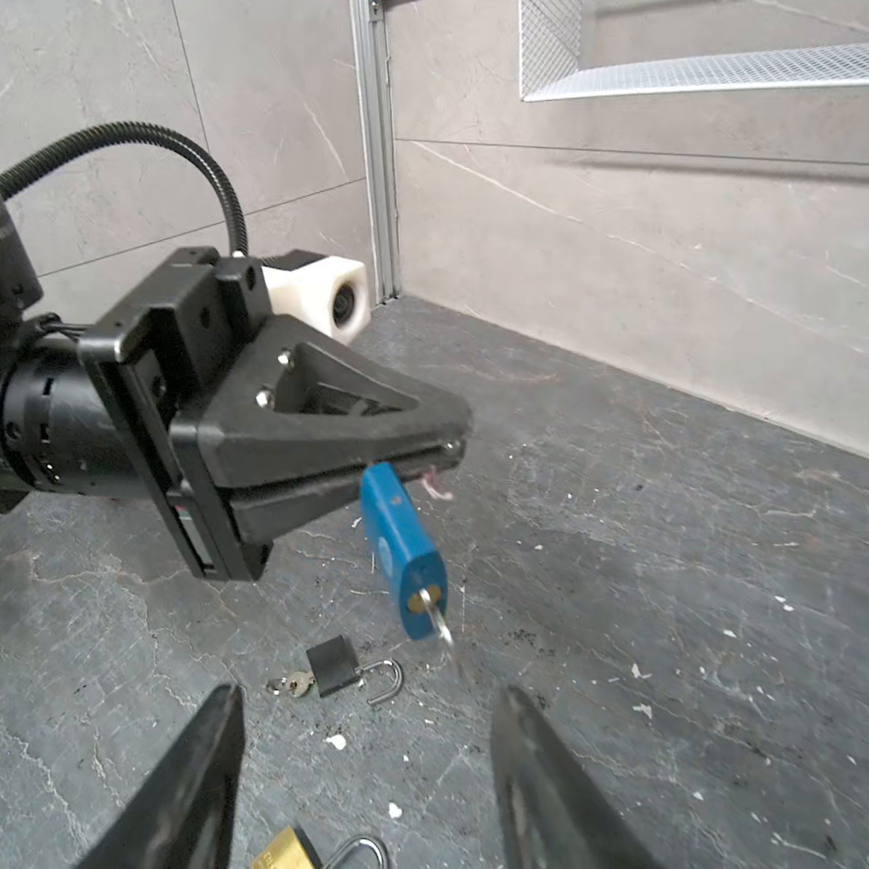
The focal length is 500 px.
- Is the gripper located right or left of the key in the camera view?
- Left
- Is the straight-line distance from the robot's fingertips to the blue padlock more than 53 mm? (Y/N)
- N
